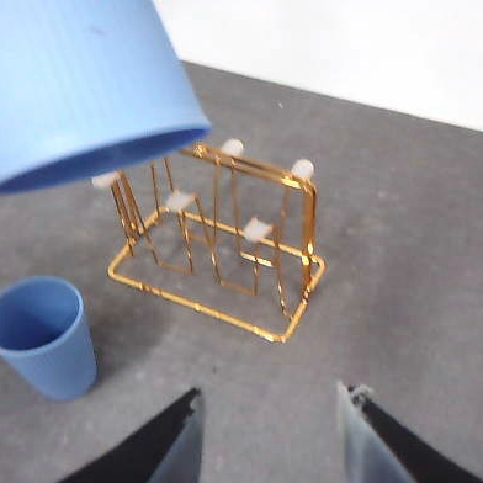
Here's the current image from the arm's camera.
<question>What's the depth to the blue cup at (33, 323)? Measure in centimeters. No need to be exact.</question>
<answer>From the lens, the blue cup at (33, 323) is about 52 centimeters away.</answer>
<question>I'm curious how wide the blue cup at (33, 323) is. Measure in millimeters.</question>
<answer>The blue cup at (33, 323) has a width of 80 millimeters.</answer>
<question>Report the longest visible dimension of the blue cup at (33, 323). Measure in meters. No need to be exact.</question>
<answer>The true length of the blue cup at (33, 323), not its pixel size, is 0.11 meters.</answer>
